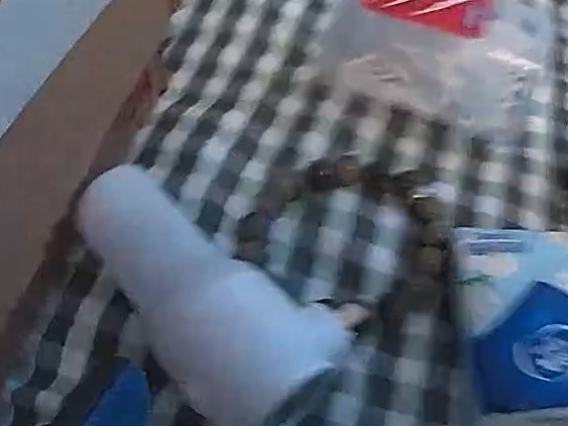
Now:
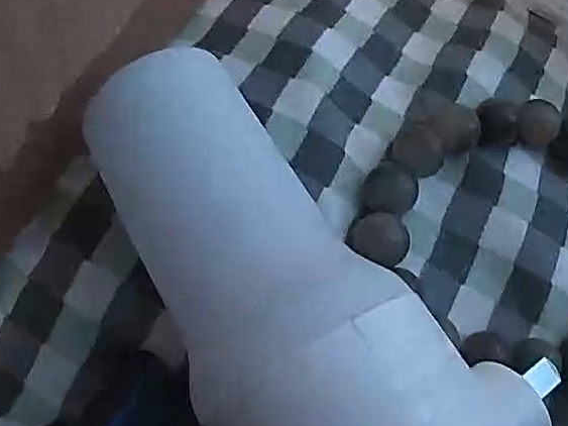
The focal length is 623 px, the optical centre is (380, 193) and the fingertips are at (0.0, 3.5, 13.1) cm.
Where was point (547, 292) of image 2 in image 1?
[365, 272]
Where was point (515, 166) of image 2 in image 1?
[336, 200]
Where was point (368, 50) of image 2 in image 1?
[238, 146]
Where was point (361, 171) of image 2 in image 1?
[236, 219]
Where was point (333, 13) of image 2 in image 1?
[212, 128]
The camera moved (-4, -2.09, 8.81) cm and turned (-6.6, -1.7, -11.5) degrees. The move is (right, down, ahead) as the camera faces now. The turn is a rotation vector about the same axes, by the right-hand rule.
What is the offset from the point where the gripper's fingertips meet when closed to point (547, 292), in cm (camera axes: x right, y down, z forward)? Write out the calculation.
In image 1: (365, 272)
Lens distortion: small
Without the rotation = (365, 272) rotated by (6.6, 1.7, 11.5) degrees = (375, 198)
Disparity in x = 375 − 547 = -172 px
Pixels from centre = 375 − 380 = -5 px
Depth = (focal length × move right − pixels from centre × move ahead) ÷ disparity = (623 × (-4) − (-5) × 8.81) ÷ (-172) = (-2492 − (-44.05)) ÷ (-172) = -2447.95 ÷ (-172) = 14.2 cm
Right of the camera = (x − centre x) × depth ÷ focal length = (547 − 380) × 14.2 ÷ 623 = 3.8 cm
Down from the camera = (y − centre y) × depth ÷ focal length = (292 − 193) × 14.2 ÷ 623 = 2.3 cm
Offset = (right, down, depth) − fingertips = (3.8, 2.3, 14.2) − (0.0, 3.5, 13.1) = (3.8, -1.2, 1.1) cm
If I closed now, would that point be between the fingertips? maybe
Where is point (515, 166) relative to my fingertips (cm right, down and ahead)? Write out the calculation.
In image 1: (336, 200)
Lens distortion: small
Without the rotation = (336, 200) rotated by (6.6, 1.7, 11.5) degrees = (361, 121)
Disparity in x = 361 − 515 = -154 px
Pixels from centre = 361 − 380 = -19 px
Depth = (focal length × move right − pixels from centre × move ahead) ÷ disparity = (623 × (-4) − (-19) × 8.81) ÷ (-154) = (-2492 − (-167.39)) ÷ (-154) = -2324.61 ÷ (-154) = 15.1 cm
Right of the camera = (x − centre x) × depth ÷ focal length = (515 − 380) × 15.1 ÷ 623 = 3.3 cm
Down from the camera = (y − centre y) × depth ÷ focal length = (166 − 193) × 15.1 ÷ 623 = -0.7 cm
Offset = (right, down, depth) − fingertips = (3.3, -0.7, 15.1) − (0.0, 3.5, 13.1) = (3.3, -4.2, 2.0) cm
If I closed now, would that point be between the fingertips? no
